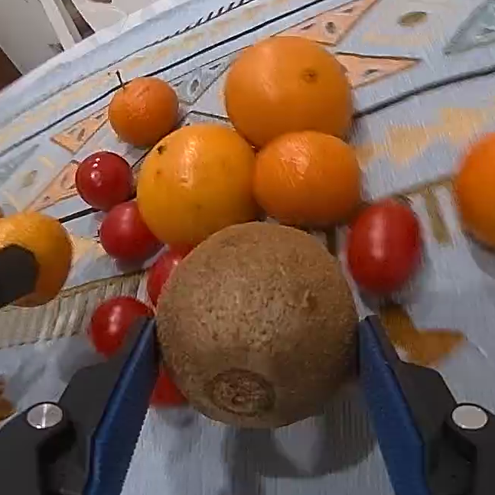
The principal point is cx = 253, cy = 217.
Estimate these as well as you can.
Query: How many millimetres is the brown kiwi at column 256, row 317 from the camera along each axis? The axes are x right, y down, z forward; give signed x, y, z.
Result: (0, 24, 105)
